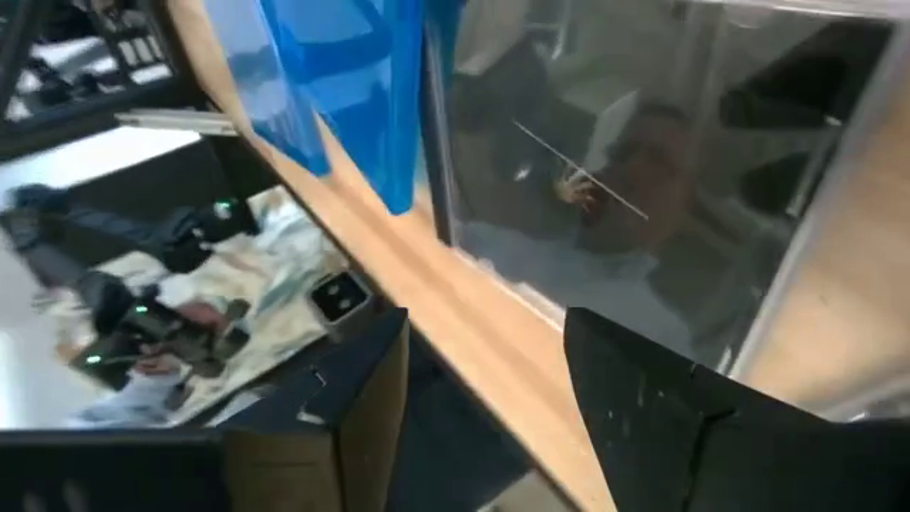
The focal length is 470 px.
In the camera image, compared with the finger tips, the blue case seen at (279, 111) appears higher.
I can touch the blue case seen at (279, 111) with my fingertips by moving 144 mm to the left, 36 mm up and 272 mm forward.
